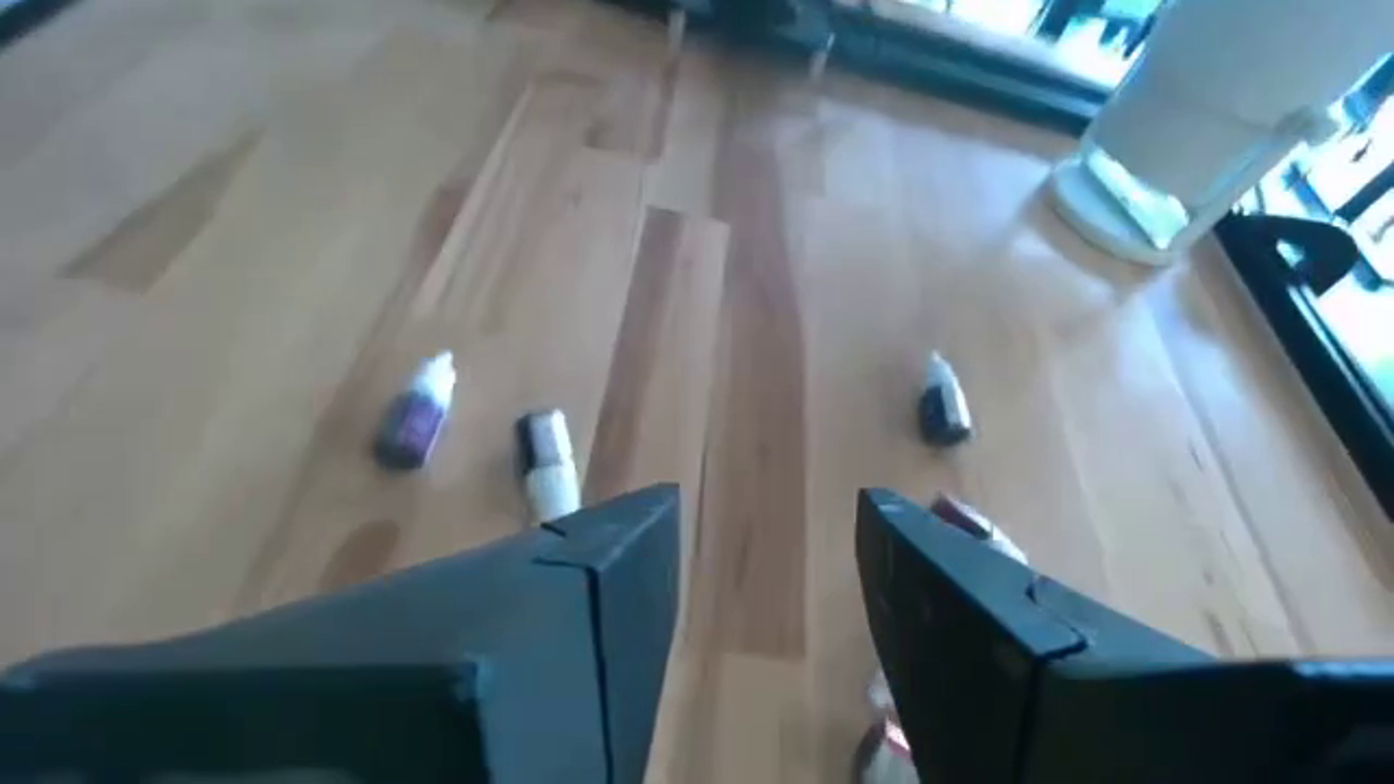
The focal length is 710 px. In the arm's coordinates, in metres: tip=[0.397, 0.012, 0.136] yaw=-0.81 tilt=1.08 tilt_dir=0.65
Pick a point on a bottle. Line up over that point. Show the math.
Bottle: at (408, 432)
Going straight down, the gripper lands at: (646, 753)
Offset right in the image ≈ -0.094 m
Offset up in the image ≈ 0.095 m
Image right, in the arm's axes = (cos(yaw), sin(yaw)) = (cos(-0.81), sin(-0.81)) = (0.689, -0.724)
Image up, in the arm's axes = (-sin(yaw), cos(yaw)) = (0.724, 0.689)
Move = offset right · image right + offset up · image up = -0.094 · (0.689, -0.724) + 0.095 · (0.724, 0.689) = (0.004, 0.134) m
New position = tip + move = (0.397, 0.012) + (0.004, 0.134) = (0.401, 0.146) m
Length of the move = √(0.004² + 0.134²) = 0.134 m
Lined up before the move (within 0.02 m)? 0.134 ≥ 0.02, so no
